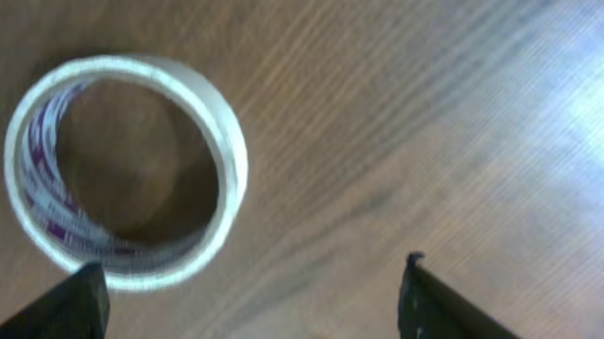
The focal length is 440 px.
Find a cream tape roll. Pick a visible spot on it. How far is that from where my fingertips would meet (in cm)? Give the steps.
Where the fingertips would meet: at (253, 285), depth ≈ 9.5 cm
Cream tape roll: at (143, 268), depth ≈ 17.4 cm
Ahead = object depth - fingertip depth = 17.4 - 9.5 = 7.9 cm
Right of the fingertips ≈ -4.4 cm
Down from the fingertips ≈ 2.2 cm
Distance = √(ahead² + right² + down²) = √(7.9² + (-4.4)² + 2.2²) = 9.3 cm
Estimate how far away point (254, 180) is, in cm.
18.0
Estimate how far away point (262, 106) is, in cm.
17.2
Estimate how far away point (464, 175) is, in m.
0.168
